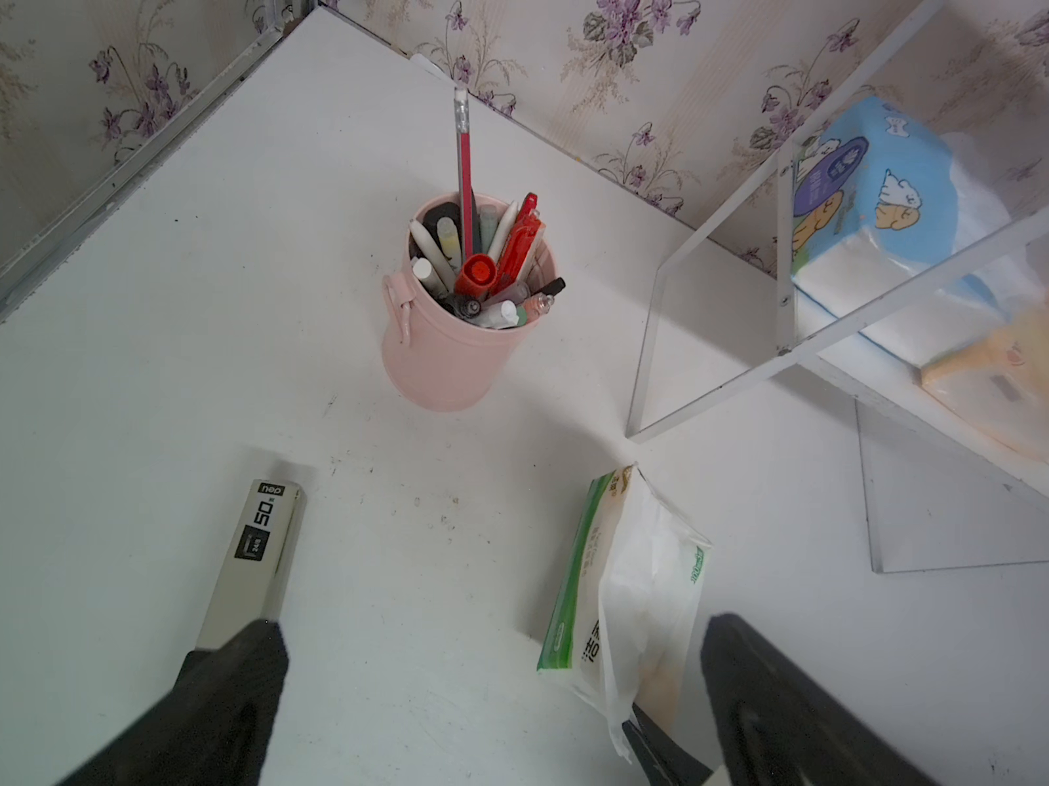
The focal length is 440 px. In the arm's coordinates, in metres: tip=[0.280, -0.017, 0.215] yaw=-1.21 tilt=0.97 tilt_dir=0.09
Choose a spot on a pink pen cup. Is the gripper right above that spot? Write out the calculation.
Pink pen cup: at (447, 355)
Spot straight below the gripper: (379, 624)
Gap right in the image ≈ 0.016 m
Gap up in the image ≈ 0.135 m
Image right, in the arm's axes = (cos(yaw), sin(yaw)) = (cos(-1.21), sin(-1.21)) = (0.353, -0.936)
Image up, in the arm's axes = (-sin(yaw), cos(yaw)) = (0.936, 0.353)
Move = gap right × image right + gap up × image up = 0.016 × (0.353, -0.936) + 0.135 × (0.936, 0.353) = (0.132, 0.033) m
New position = tip + move = (0.280, -0.017) + (0.132, 0.033) = (0.412, 0.016) m
Distance to move = √(0.132² + 0.033²) = 0.136 m
Lined up (within 0.02 m)? 0.136 ≥ 0.02, so no
